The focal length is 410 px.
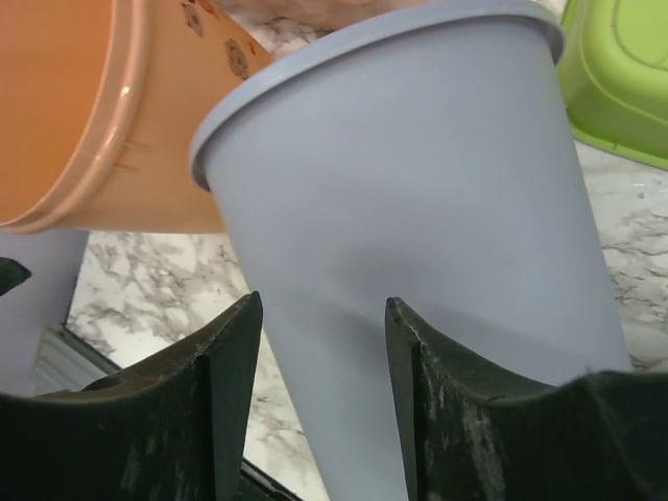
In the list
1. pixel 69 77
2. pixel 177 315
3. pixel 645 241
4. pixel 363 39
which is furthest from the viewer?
pixel 177 315

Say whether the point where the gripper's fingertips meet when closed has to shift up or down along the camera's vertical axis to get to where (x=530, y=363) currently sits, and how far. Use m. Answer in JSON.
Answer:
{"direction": "down", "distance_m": 0.029}

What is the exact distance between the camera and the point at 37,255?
1.956 feet

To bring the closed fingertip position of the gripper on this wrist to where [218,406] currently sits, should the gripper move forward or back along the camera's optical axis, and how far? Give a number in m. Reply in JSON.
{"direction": "back", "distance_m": 0.051}

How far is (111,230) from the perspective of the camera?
316mm

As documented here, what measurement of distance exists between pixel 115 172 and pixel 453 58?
20.6cm

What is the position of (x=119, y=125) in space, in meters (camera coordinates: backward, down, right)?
(-0.232, -0.073, -0.125)

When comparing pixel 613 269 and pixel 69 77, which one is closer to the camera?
pixel 613 269

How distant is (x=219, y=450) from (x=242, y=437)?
0.077ft

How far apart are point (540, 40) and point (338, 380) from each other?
0.635ft

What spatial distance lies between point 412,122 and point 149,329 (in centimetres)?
49.8

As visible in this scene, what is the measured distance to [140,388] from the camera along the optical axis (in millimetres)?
70

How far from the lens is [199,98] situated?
280 mm

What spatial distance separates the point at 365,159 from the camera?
0.565ft

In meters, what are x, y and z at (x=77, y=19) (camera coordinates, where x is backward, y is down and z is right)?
(-0.339, -0.197, -0.218)

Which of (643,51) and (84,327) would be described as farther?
(84,327)

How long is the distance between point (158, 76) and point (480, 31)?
0.603 ft

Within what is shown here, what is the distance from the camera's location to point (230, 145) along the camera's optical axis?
202 mm

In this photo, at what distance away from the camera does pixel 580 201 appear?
0.650ft

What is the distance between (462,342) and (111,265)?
558mm

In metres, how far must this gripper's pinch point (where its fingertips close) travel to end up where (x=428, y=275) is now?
0.052

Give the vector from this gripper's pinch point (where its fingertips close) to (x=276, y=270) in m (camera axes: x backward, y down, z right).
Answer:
(-0.060, -0.011, -0.025)

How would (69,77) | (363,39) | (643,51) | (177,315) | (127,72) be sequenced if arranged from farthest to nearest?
(177,315) → (69,77) → (643,51) → (127,72) → (363,39)

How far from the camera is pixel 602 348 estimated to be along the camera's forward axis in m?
0.190

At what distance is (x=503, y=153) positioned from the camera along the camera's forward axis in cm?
17.5

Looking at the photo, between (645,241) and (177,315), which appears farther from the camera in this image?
(177,315)

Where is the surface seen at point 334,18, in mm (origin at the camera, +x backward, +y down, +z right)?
(-412, -239, -3)
